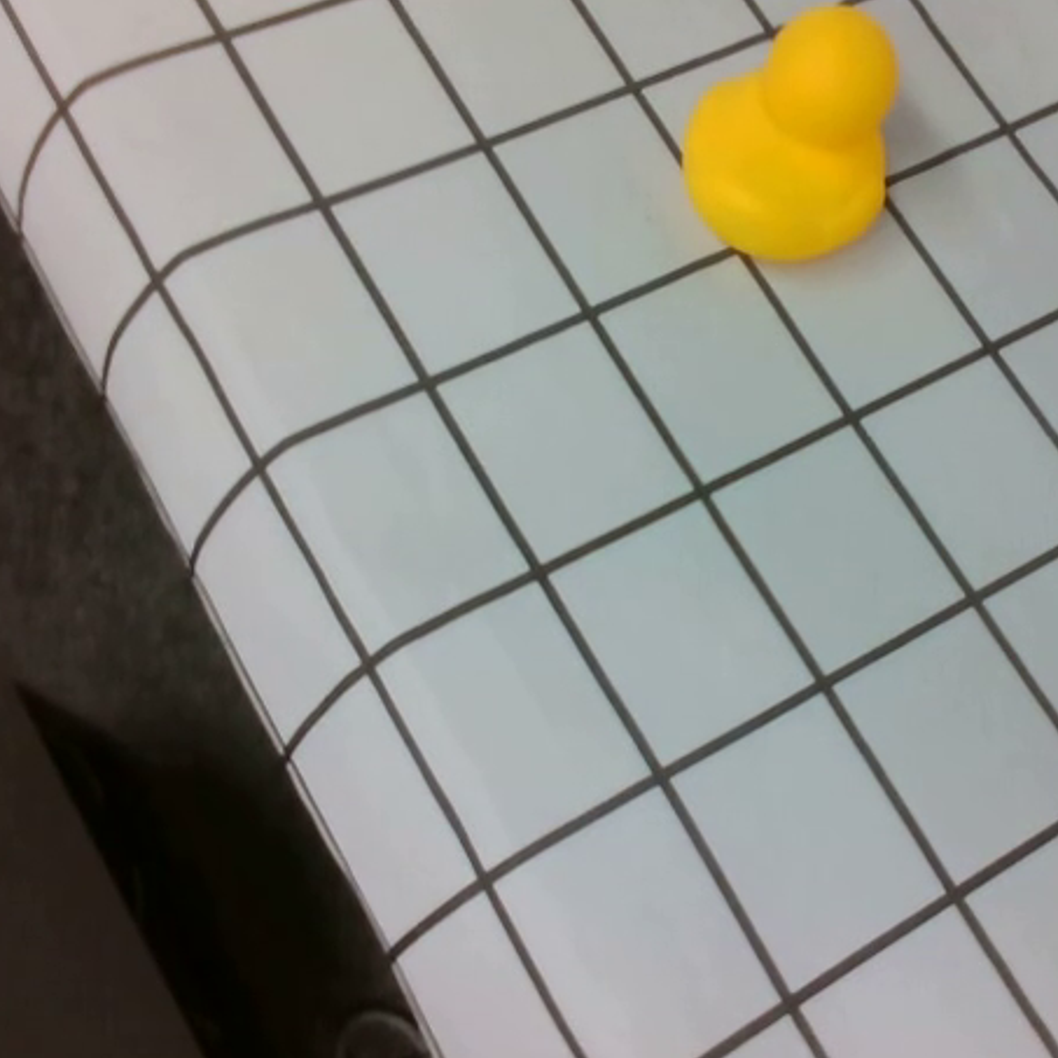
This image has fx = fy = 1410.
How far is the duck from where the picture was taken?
It's 12.0 in away.
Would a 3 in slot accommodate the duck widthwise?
yes
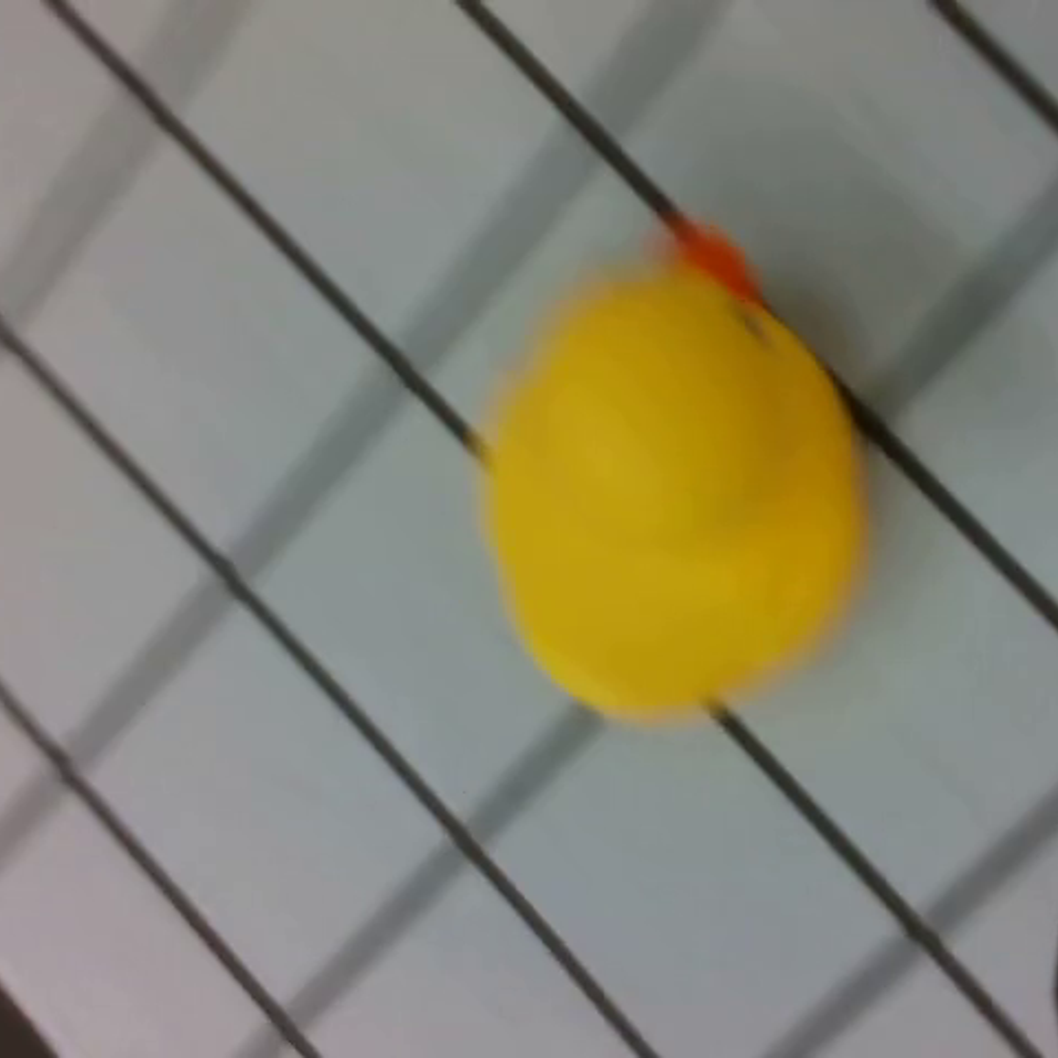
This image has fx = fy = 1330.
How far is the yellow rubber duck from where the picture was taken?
It's 5.5 in away.
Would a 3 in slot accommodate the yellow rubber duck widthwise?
yes
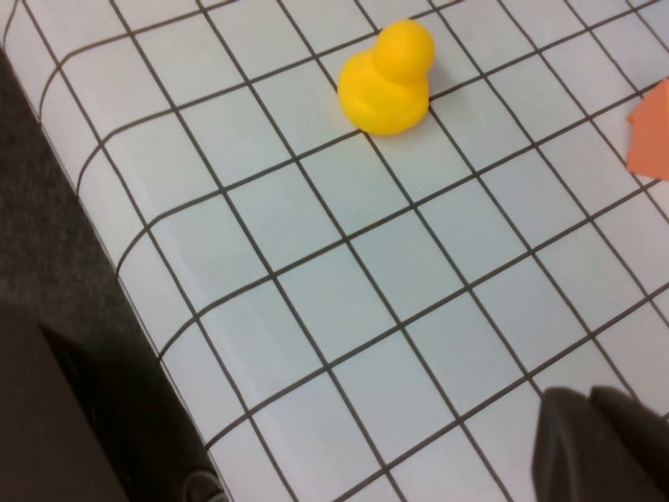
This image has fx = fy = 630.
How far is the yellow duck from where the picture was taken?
It's 12.0 in away.
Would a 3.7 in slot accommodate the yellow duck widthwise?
yes
